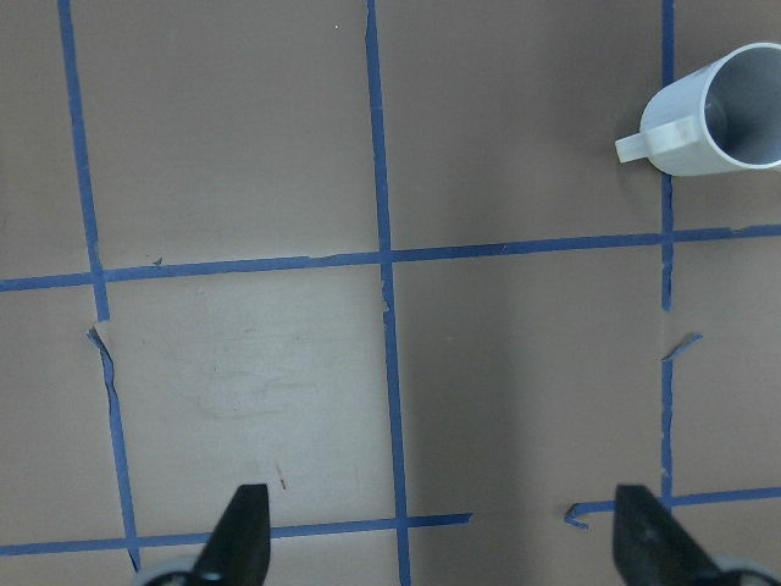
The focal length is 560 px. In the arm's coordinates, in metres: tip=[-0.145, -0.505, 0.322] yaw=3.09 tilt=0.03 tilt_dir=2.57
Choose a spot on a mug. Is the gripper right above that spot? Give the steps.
Mug: pixel (690, 127)
Spot straight below the gripper: (399, 317)
Gap right in the picture ≈ 0.195 m
Gap up in the picture ≈ 0.141 m
Picture right, in the arm's axes = (cos(yaw), sin(yaw)) = (cos(3.09), sin(3.09)) = (-0.999, 0.052)
Picture up, in the arm's axes = (-sin(yaw), cos(yaw)) = (-0.052, -0.999)
Move = gap right × picture right + gap up × picture up = 0.195 × (-0.999, 0.052) + 0.141 × (-0.052, -0.999) = (-0.202, -0.131) m
New position = tip + move = (-0.145, -0.505) + (-0.202, -0.131) = (-0.347, -0.636) m
Length of the move = √((-0.202)² + (-0.131)²) = 0.241 m
Lined up (within 0.02 m)? 0.241 ≥ 0.02, so no
